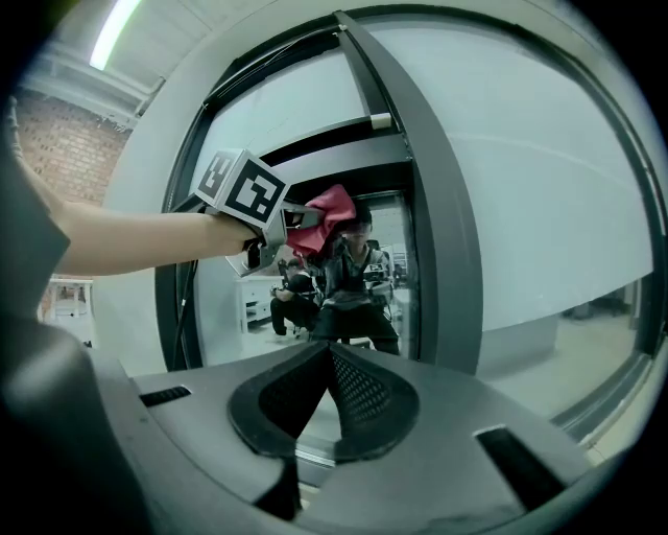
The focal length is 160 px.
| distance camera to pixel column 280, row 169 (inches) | 10.4 |
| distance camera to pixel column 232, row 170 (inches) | 4.7 |
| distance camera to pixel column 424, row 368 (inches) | 2.4 |
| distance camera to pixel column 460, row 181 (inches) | 5.9 |
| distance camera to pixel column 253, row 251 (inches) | 8.1 |
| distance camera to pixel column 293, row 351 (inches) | 3.5 |
